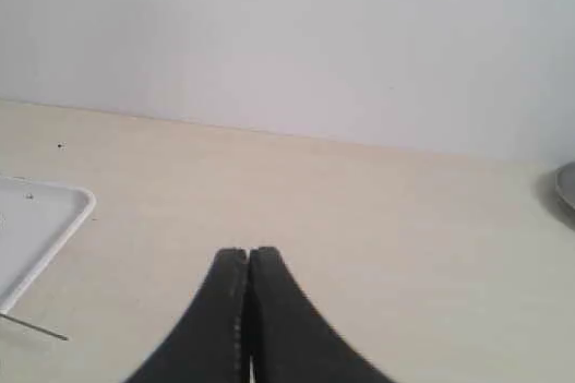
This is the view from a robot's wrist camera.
Is it left or right that the tray at (46, 225) needs to move in order to be horizontally centred in the image?
=> right
Tell me: right or left, which way does the skewer at (11, 319) have to move to be centred across the width of the photo?
=> right
If the goal is to widen the gap to the skewer at (11, 319), should the gripper travel up or down in the image?
=> up
The tray at (46, 225) remains still. In the picture, must the skewer at (11, 319) travel down or up to get to it?
=> up
